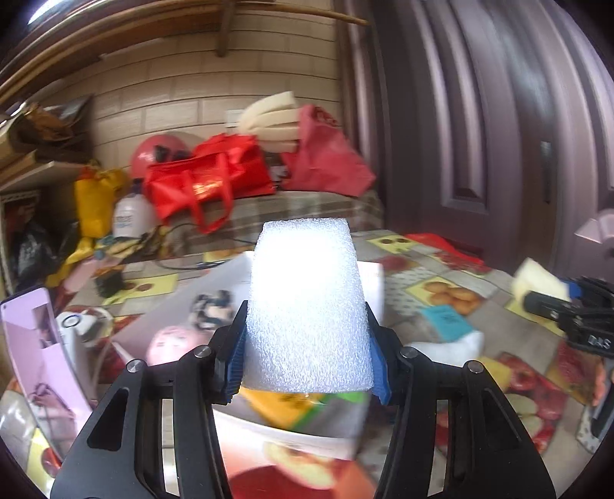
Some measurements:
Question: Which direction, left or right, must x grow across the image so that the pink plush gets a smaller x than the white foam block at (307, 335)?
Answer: Right

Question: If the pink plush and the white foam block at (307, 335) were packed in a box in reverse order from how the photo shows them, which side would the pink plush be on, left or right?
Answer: Right

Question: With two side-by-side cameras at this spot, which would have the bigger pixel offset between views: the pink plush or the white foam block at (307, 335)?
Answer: The white foam block

